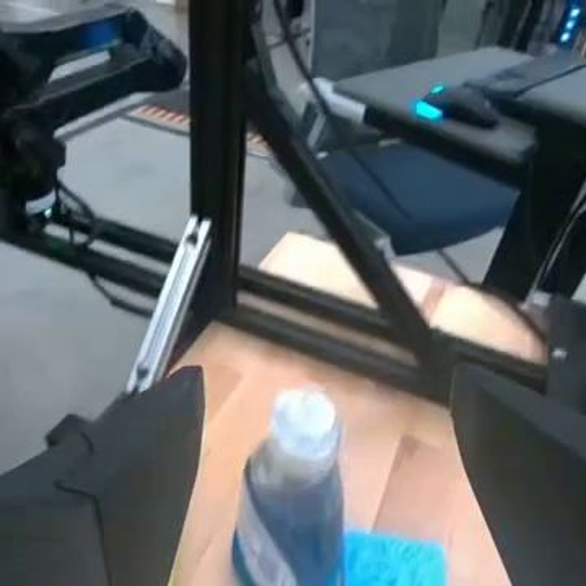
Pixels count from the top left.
The end effector reaches the small blue bottle near [288, 542] with its fingertips after moving 0.008m left, 0.139m down and 0.096m forward.
